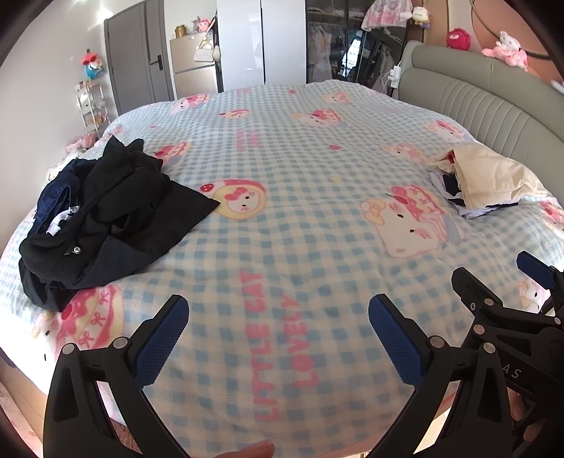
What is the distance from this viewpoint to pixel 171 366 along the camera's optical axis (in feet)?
0.565

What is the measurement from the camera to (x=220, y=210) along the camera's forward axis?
361 millimetres

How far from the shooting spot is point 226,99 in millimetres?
894

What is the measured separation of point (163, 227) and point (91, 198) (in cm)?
13.5

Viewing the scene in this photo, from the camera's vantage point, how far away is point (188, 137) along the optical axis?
65.0 centimetres

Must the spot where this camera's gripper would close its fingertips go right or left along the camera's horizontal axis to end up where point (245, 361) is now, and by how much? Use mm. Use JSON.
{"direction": "left", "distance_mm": 31}

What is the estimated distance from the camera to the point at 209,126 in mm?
695

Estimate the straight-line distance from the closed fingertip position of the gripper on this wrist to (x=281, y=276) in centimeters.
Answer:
13.1

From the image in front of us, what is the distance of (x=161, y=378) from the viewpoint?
15.9 cm

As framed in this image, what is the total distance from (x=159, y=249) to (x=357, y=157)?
0.479 meters

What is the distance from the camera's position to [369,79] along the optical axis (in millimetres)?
1640

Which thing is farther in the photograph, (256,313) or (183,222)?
(183,222)

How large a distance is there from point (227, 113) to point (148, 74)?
222.1 centimetres

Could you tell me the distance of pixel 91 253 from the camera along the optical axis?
0.739 feet

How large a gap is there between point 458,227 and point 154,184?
575 millimetres

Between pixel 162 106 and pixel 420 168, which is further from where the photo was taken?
pixel 162 106

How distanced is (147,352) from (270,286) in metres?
0.193

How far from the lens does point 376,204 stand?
0.363 m

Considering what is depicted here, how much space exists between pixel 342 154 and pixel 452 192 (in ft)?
0.971

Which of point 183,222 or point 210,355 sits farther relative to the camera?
point 183,222

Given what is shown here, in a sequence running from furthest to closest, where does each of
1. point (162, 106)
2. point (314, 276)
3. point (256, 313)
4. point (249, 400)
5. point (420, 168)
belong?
1. point (162, 106)
2. point (420, 168)
3. point (314, 276)
4. point (256, 313)
5. point (249, 400)

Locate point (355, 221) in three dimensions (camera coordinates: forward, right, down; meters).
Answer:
(0.327, 0.124, -0.020)

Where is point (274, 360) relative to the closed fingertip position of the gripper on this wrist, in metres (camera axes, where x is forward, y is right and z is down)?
(0.056, -0.002, 0.089)

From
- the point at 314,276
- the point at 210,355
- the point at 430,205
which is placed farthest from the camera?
the point at 430,205

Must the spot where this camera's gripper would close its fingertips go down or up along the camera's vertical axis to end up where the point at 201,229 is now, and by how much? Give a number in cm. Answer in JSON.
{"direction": "up", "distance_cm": 4.1}

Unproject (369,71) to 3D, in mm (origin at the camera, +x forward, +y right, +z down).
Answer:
(1578, 927, -1628)

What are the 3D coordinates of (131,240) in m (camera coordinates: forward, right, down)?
(0.277, -0.221, 0.011)
